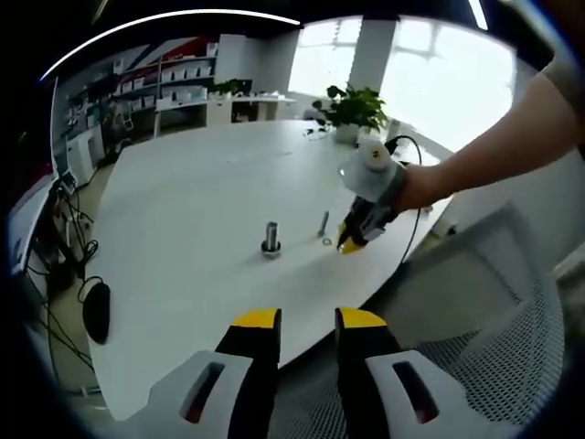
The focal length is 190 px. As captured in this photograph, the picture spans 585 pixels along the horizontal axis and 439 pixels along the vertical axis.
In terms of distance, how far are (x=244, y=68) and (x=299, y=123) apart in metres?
4.15

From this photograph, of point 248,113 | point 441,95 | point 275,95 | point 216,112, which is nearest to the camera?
point 441,95

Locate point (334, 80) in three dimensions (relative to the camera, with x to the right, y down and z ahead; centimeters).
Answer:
(51.3, -260.8, 282.7)

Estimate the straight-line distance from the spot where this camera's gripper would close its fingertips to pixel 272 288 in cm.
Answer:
17.8

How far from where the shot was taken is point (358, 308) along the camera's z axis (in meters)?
0.29

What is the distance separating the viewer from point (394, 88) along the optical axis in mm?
2104

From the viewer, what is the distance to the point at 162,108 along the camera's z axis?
1.68m

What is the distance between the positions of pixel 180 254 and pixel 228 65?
5.21m

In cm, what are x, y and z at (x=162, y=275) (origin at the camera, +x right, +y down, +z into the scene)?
(-24.3, 8.8, 25.2)

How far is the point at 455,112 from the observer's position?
161.8cm

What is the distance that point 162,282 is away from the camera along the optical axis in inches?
9.61

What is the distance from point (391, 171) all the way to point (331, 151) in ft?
2.25

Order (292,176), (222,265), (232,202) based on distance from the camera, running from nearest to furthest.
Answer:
1. (222,265)
2. (232,202)
3. (292,176)

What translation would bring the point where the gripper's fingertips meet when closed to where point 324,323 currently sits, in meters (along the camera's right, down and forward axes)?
(0.029, 0.096, 0.132)

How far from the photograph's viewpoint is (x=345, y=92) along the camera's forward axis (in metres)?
0.83

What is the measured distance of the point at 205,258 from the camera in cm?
30.2

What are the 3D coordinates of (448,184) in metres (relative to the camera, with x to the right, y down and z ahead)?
(0.193, -0.053, 0.208)

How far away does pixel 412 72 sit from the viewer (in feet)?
5.85

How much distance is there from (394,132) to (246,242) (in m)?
1.20

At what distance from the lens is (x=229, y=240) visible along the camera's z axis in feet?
1.13

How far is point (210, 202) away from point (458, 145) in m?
2.76

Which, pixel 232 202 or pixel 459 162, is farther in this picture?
pixel 232 202

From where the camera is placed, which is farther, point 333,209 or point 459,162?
point 333,209

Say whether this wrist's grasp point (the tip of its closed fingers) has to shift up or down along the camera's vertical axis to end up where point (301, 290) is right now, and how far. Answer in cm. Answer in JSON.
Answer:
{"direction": "down", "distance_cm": 5.5}

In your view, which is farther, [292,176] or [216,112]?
[216,112]

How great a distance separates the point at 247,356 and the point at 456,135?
2.86 m

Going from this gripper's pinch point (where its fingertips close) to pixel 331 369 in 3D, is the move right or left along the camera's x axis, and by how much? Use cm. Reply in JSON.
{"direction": "right", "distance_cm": 3.7}
